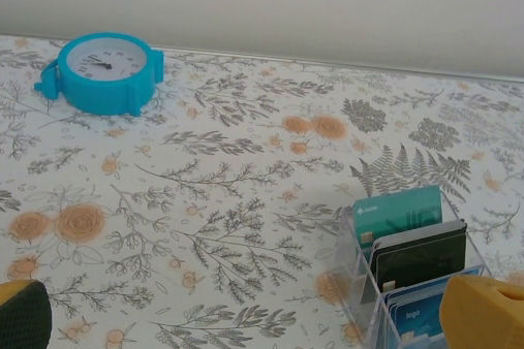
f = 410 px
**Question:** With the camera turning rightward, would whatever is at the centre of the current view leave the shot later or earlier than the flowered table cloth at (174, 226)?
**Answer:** Later.

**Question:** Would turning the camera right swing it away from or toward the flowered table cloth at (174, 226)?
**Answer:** Away from.

